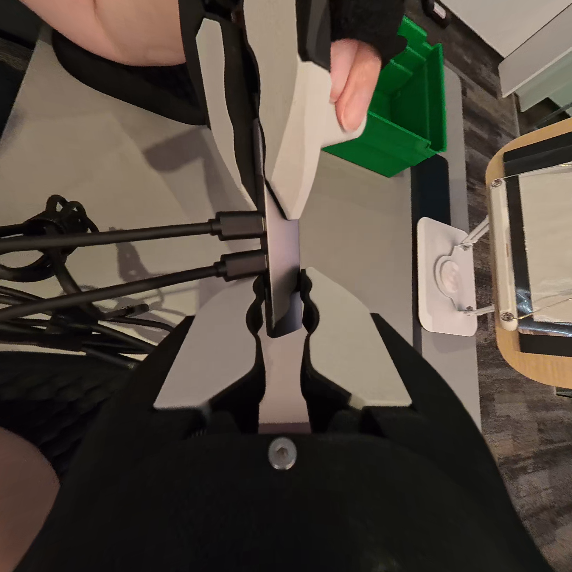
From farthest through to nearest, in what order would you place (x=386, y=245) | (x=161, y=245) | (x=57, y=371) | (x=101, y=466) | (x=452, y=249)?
(x=452, y=249) > (x=386, y=245) > (x=161, y=245) > (x=57, y=371) > (x=101, y=466)

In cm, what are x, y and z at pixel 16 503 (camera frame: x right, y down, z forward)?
(-18.3, 14.8, 16.3)

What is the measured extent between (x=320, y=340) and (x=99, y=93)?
1.296 feet

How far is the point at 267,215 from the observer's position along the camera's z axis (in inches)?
4.49

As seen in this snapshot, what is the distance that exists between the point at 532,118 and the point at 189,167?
3.983m

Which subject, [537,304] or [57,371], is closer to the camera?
[57,371]

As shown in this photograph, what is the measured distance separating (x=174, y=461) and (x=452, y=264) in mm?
562

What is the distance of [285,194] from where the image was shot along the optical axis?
107 millimetres

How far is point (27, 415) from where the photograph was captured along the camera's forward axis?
20.9 cm

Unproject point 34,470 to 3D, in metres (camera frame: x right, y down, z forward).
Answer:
(-0.194, 0.142, 0.185)

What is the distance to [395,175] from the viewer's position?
47.1 centimetres

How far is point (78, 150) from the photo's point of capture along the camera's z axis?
0.880ft

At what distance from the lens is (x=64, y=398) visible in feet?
0.723

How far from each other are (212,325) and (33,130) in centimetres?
34.2

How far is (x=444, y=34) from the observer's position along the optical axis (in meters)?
2.111

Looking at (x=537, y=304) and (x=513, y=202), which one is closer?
(x=537, y=304)

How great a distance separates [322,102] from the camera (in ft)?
0.297

